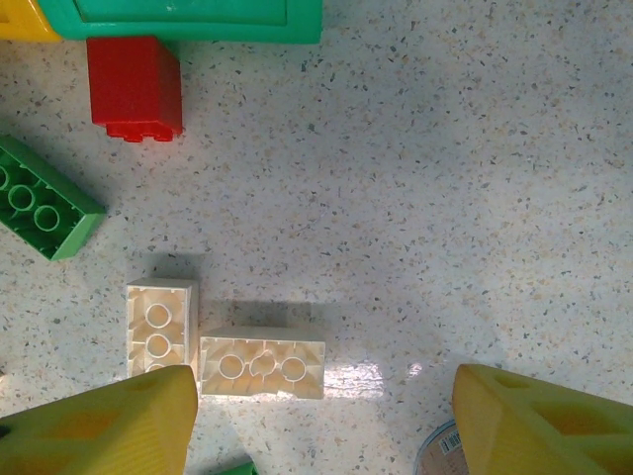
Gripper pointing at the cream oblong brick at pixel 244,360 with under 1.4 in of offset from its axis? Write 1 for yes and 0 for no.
0
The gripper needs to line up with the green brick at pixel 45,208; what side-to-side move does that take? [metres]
0.14 m left
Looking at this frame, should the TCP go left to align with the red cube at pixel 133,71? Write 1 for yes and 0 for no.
1
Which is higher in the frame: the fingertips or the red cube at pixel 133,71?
the red cube at pixel 133,71
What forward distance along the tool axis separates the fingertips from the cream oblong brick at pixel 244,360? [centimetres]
about 8 cm
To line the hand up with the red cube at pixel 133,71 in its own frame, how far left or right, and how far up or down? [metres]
0.09 m left; 0.06 m up
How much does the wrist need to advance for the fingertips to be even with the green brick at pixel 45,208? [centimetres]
about 11 cm
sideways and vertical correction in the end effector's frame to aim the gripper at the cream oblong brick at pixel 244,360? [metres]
0.04 m left; 0.07 m down
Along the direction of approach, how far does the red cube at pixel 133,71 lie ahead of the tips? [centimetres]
about 12 cm
